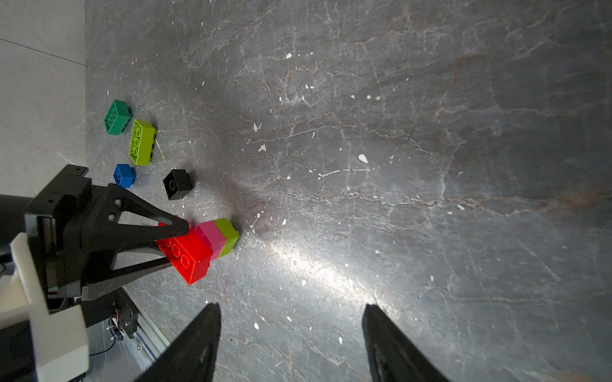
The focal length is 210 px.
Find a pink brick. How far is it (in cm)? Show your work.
Pixel: (209, 234)
Opposite edges: (202, 222), (220, 252)
Size in the image = √((220 − 202)² + (252 − 222)²) = 35 px
True size ≈ 3.8 cm
Depth = focal length × true size / size in the image = 210 × 3.8 / 35 = 22.8 cm
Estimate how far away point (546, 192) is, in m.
0.129
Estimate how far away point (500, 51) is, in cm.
13.5
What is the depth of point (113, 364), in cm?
54.8
